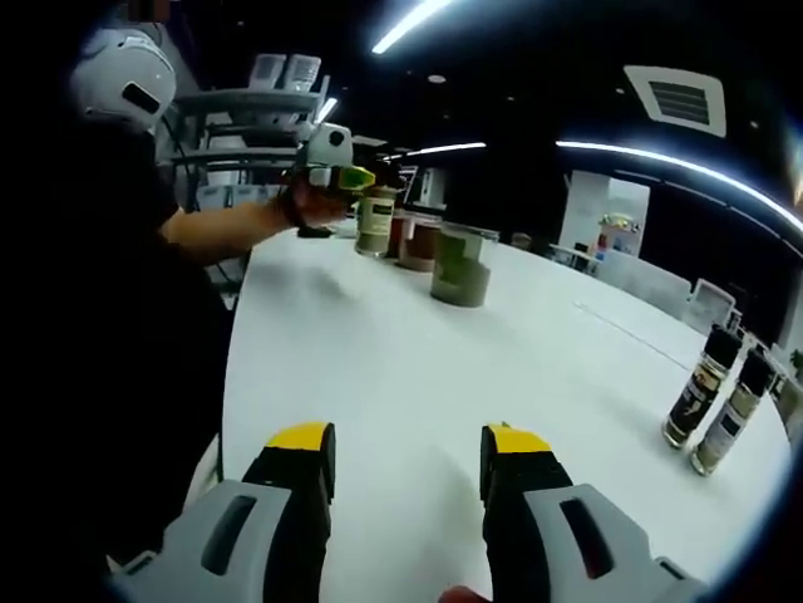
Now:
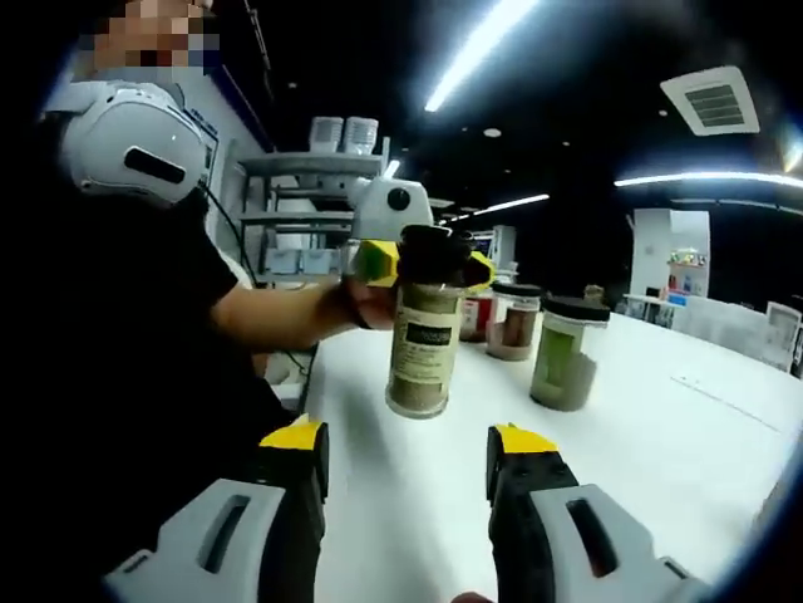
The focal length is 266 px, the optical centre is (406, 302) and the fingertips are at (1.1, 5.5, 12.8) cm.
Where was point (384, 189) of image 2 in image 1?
[327, 130]
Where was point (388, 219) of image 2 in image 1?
[328, 151]
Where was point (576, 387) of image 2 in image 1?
[471, 287]
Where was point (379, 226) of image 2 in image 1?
[323, 156]
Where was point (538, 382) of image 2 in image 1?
[436, 280]
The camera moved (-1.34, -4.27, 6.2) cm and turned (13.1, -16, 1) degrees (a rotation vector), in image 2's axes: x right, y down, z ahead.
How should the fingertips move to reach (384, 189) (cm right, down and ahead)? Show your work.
Match in image 1: (327, 130)
Lens distortion: too large to triangulate
Depth ~ 23.8 cm
Right of the camera ~ -2.1 cm
Down from the camera ~ -10.9 cm
From the fingertips = (right, down, depth) - fingertips = (-2.1, -10.9, 23.8) - (1.1, 5.5, 12.8) = (-3.2, -16.4, 11.0) cm
Between the fingers? no
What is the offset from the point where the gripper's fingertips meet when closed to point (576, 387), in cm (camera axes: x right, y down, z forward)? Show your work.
Match in image 1: (471, 287)
Lens distortion: too large to triangulate
Depth ~ 24.0 cm
Right of the camera ~ 18.8 cm
Down from the camera ~ 9.4 cm
From the fingertips = (right, down, depth) - fingertips = (18.8, 9.4, 24.0) - (1.1, 5.5, 12.8) = (17.7, 3.9, 11.2) cm
Between the fingers? no
